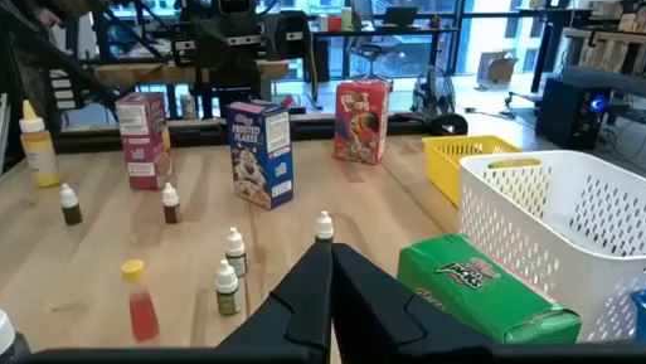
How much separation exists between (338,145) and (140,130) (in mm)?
298

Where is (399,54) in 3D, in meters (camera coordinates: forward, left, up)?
(5.011, -0.915, 1.524)

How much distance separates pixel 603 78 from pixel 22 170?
370.0cm

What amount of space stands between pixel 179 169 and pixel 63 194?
196mm

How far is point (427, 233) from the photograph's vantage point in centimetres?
46.3

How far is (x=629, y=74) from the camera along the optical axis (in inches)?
127.68

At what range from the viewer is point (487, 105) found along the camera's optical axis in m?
4.430

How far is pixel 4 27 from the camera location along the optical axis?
59.7 cm

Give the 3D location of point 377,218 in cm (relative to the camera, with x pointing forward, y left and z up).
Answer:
(49.2, -6.4, -4.3)

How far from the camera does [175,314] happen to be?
0.332 meters

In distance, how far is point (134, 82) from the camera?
1614mm

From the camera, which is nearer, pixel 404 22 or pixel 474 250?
pixel 474 250

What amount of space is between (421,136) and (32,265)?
2.113 feet

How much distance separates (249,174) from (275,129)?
0.072m

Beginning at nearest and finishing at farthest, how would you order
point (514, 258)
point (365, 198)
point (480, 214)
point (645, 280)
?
point (645, 280) → point (514, 258) → point (480, 214) → point (365, 198)

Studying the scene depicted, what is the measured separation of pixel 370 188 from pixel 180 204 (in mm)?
255

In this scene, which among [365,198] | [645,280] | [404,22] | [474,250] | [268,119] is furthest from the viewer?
[404,22]

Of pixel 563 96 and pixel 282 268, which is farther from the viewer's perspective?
pixel 563 96

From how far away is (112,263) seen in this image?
1.298 ft

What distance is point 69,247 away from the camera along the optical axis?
420 millimetres

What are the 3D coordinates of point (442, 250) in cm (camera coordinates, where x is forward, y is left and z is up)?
(20.3, -5.8, -3.3)

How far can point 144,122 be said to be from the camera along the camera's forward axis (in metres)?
0.515
